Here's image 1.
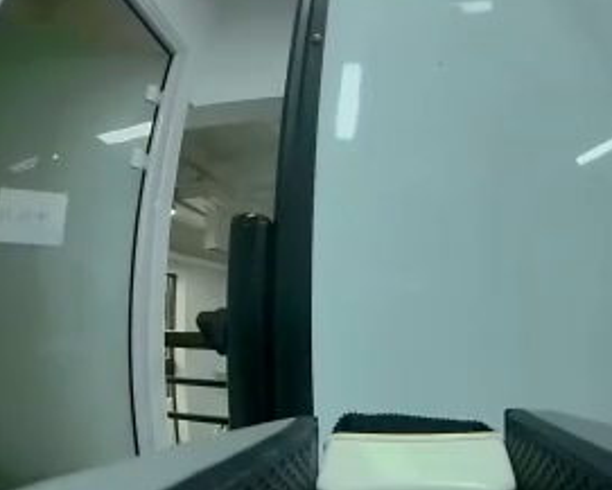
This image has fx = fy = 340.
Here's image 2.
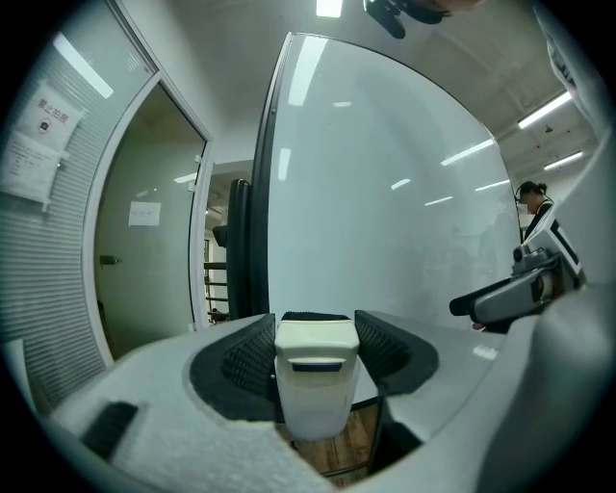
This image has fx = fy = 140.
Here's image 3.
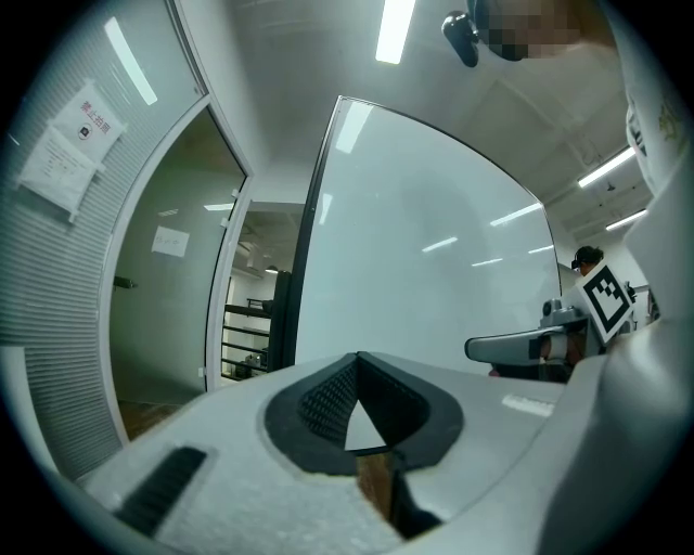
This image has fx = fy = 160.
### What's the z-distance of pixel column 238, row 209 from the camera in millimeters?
Approximately 1350 mm.

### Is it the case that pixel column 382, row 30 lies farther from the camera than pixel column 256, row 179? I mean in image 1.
no

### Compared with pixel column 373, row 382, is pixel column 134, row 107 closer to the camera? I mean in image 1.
no

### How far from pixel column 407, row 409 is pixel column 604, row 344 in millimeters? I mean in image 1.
~122 mm

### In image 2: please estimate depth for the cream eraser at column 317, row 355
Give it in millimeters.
Roughly 69 mm.

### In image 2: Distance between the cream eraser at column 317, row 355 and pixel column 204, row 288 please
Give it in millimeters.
It comes to 1641 mm.

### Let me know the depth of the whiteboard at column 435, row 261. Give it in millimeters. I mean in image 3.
Looks like 302 mm.

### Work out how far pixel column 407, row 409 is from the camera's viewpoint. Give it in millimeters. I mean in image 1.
Depth: 154 mm.

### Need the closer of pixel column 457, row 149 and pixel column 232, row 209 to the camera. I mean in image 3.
Should be pixel column 457, row 149.

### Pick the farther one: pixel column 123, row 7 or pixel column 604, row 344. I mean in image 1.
Pixel column 123, row 7, by depth.

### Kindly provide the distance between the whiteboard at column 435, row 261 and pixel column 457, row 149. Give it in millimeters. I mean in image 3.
They're about 446 mm apart.

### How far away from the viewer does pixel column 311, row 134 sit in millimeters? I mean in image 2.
Pixel column 311, row 134 sits about 162 mm away.

